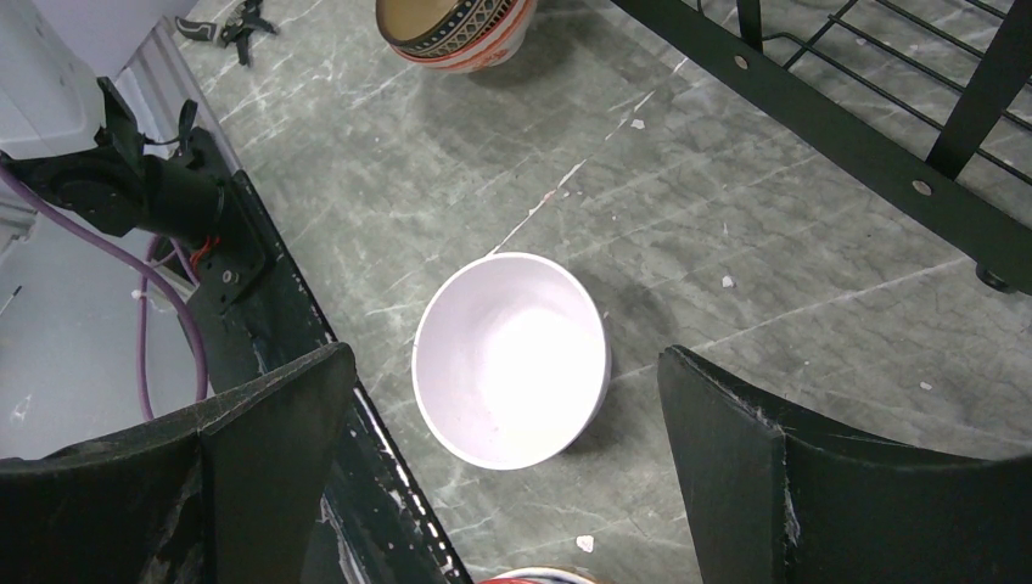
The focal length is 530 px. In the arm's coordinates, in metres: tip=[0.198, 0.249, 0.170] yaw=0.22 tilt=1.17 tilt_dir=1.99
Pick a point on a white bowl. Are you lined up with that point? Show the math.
White bowl: pixel (510, 352)
Spot straight below the gripper: (645, 390)
Error right in the picture ≈ -0.078 m
Error up in the picture ≈ 0.025 m
Picture right, in the arm's axes = (cos(yaw), sin(yaw)) = (cos(0.22), sin(0.22)) = (0.976, 0.218)
Picture up, in the arm's axes = (-sin(yaw), cos(yaw)) = (-0.218, 0.976)
Move = error right × picture right + error up × picture up = -0.078 × (0.976, 0.218) + 0.025 × (-0.218, 0.976) = (-0.082, 0.007) m
Target = tip + move = (0.198, 0.249) + (-0.082, 0.007) = (0.116, 0.256) m
Distance to move = √((-0.082)² + 0.007²) = 0.082 m
Lined up (within 0.02 m)? 0.082 ≥ 0.02, so no
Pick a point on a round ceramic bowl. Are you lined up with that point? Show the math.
Round ceramic bowl: pixel (492, 49)
Spot straight below the gripper: (645, 390)
Error right in the picture ≈ -0.070 m
Error up in the picture ≈ 0.205 m
Picture right, in the arm's axes = (cos(yaw), sin(yaw)) = (cos(0.22), sin(0.22)) = (0.976, 0.218)
Picture up, in the arm's axes = (-sin(yaw), cos(yaw)) = (-0.218, 0.976)
Move = error right × picture right + error up × picture up = -0.070 × (0.976, 0.218) + 0.205 × (-0.218, 0.976) = (-0.113, 0.185) m
Target = tip + move = (0.198, 0.249) + (-0.113, 0.185) = (0.085, 0.434) m
Distance to move = √((-0.113)² + 0.185²) = 0.217 m
Lined up (within 0.02 m)? 0.217 ≥ 0.02, so no
